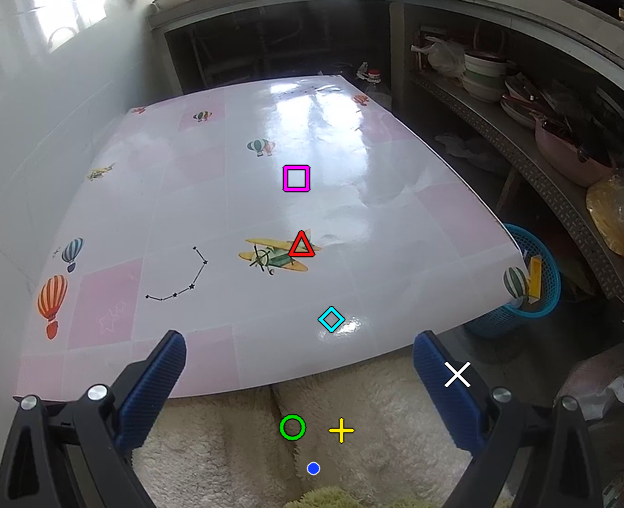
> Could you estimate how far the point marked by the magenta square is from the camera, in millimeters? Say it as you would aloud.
Three hundred seven millimetres.
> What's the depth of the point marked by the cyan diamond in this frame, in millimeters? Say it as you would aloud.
One hundred ninety-nine millimetres.
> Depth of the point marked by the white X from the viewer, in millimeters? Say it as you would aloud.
Seventy-seven millimetres.
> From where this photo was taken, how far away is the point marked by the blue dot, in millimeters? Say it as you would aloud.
One hundred seventy-seven millimetres.
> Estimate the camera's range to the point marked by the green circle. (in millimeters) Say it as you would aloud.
One hundred ninety-seven millimetres.
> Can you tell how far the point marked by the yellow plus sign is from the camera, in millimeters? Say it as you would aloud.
One hundred seventy-five millimetres.
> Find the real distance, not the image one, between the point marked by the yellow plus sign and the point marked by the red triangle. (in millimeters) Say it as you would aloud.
One hundred fifty-seven millimetres.
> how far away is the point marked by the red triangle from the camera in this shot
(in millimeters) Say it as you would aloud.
Two hundred forty-six millimetres.
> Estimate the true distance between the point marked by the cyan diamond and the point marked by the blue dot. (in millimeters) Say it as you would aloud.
One hundred twenty-six millimetres.
